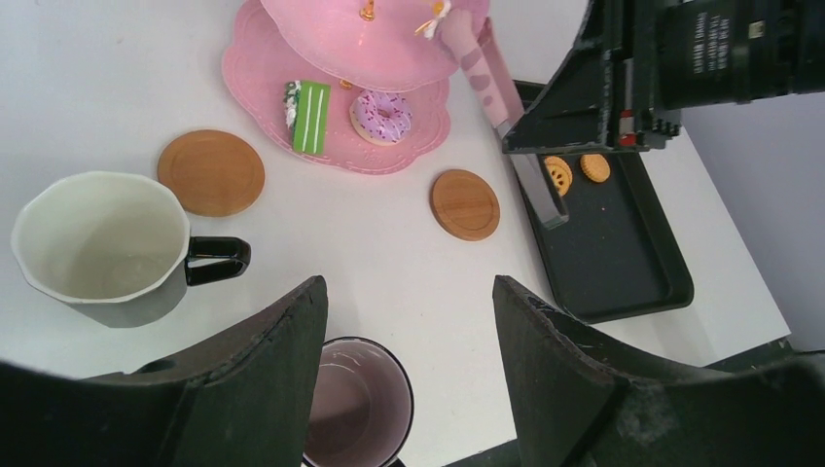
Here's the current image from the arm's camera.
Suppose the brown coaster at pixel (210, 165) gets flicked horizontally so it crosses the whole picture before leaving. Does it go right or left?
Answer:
right
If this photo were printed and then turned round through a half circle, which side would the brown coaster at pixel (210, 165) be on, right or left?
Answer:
right
